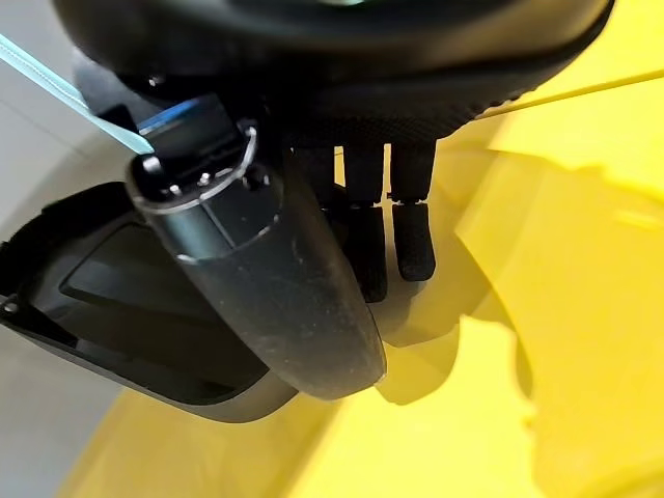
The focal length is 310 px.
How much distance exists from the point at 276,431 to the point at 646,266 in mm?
186

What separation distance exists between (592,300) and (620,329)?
0.042ft

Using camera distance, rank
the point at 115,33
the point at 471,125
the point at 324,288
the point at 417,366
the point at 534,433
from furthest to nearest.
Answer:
1. the point at 471,125
2. the point at 417,366
3. the point at 534,433
4. the point at 324,288
5. the point at 115,33

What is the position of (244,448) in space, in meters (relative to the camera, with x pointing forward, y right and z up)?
(0.190, -0.053, -0.116)

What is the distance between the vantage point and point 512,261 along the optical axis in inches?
5.58

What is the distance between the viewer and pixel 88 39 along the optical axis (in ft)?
0.147

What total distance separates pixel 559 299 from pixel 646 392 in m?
0.038

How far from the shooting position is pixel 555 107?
17.8 cm

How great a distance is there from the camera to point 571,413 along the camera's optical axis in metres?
0.099

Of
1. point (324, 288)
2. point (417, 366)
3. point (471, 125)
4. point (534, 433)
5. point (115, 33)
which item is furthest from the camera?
point (471, 125)

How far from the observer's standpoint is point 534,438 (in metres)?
0.101

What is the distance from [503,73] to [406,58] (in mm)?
18

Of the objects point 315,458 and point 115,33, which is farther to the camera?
point 315,458

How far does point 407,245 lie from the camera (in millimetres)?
142

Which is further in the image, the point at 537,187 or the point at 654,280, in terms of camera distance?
the point at 537,187

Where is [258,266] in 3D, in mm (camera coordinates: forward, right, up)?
(60, -14, -2)

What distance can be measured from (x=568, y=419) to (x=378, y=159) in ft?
0.363

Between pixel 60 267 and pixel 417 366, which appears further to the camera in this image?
pixel 60 267

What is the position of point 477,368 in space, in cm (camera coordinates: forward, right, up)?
(12.5, 5.9, -4.4)

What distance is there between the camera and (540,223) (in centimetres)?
14.4

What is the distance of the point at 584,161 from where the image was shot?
5.79 inches

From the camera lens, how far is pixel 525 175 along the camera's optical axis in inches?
6.52
